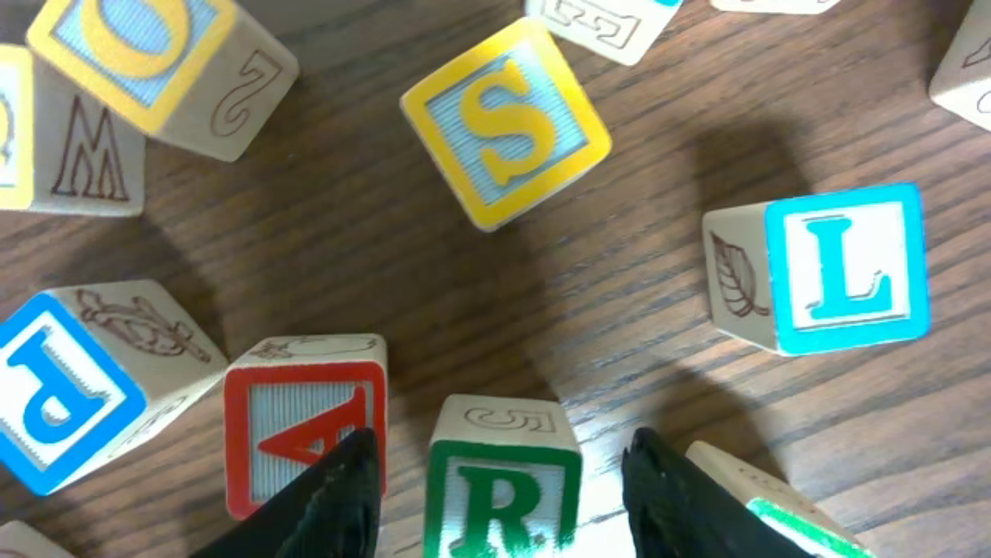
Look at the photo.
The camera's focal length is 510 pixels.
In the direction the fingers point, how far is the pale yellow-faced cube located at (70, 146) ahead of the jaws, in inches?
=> 1.2
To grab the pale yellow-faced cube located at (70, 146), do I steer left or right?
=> left
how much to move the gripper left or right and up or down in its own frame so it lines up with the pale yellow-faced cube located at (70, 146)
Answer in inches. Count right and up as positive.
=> (-3.4, 2.0)
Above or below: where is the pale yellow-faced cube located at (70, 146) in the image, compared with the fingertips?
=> above
